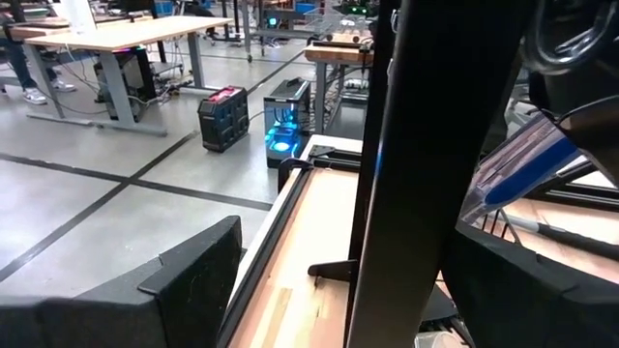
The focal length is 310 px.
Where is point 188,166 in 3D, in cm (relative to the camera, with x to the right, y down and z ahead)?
(-89.7, -7.3, 227.6)

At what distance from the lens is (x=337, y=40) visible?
2.03 meters

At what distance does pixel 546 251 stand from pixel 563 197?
0.20 metres

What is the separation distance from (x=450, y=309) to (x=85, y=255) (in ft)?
5.81

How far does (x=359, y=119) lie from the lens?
9.116 feet

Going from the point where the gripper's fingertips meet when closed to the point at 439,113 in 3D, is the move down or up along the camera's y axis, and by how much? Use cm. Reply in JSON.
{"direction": "up", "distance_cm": 3.4}

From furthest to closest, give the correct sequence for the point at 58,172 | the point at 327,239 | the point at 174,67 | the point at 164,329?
1. the point at 174,67
2. the point at 58,172
3. the point at 327,239
4. the point at 164,329

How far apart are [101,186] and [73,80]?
6.243 feet

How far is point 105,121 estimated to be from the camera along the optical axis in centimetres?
281.2

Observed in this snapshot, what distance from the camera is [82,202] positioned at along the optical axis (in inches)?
74.80

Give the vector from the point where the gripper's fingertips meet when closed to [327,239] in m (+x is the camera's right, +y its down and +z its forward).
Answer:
(0.018, 0.093, 0.454)

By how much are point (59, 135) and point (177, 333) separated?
132.63 inches

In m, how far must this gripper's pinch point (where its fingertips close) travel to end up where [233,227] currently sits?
0.04

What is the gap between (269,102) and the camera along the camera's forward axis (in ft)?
6.90

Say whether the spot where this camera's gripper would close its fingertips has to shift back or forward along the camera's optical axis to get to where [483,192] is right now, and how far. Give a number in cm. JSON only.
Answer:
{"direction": "forward", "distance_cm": 7.3}

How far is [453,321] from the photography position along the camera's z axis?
13.53 inches

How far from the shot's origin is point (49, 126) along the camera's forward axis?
280.5 centimetres

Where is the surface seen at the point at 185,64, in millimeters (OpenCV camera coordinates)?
(-1677, -1496, 4144)

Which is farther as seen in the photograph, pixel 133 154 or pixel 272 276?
pixel 133 154

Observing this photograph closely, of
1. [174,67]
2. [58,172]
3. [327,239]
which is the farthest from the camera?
[174,67]

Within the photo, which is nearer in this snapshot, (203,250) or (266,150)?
(203,250)

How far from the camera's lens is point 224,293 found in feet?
0.30

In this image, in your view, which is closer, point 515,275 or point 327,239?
point 515,275

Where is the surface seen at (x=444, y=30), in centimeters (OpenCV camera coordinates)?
(2.8, -3.1, 6.5)

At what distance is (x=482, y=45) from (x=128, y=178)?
8.008ft

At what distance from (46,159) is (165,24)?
62.57 inches

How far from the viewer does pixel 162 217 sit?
180.9cm
